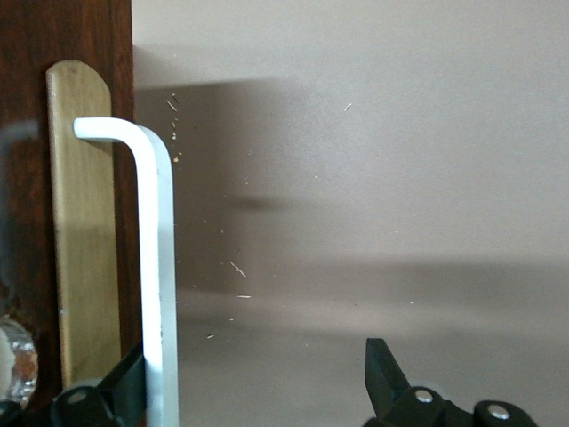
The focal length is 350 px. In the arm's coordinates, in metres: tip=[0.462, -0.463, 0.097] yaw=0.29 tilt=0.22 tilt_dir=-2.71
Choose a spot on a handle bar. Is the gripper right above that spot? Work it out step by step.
Handle bar: at (158, 267)
Going straight down, the gripper lands at: (303, 281)
Gap right in the picture ~ -0.024 m
Gap up in the picture ~ 0.051 m
Picture right, in the arm's axes = (cos(yaw), sin(yaw)) = (cos(0.29), sin(0.29)) = (0.958, 0.286)
Picture up, in the arm's axes = (-sin(yaw), cos(yaw)) = (-0.286, 0.958)
Move = gap right * picture right + gap up * picture up = -0.024 * (0.958, 0.286) + 0.051 * (-0.286, 0.958) = (-0.038, 0.042) m
Target = tip + move = (0.462, -0.463) + (-0.038, 0.042) = (0.424, -0.421) m
Distance to move = sqrt((-0.038)**2 + 0.042**2) = 0.057 m
Lined up (within 0.02 m)? 0.057 >= 0.02, so no
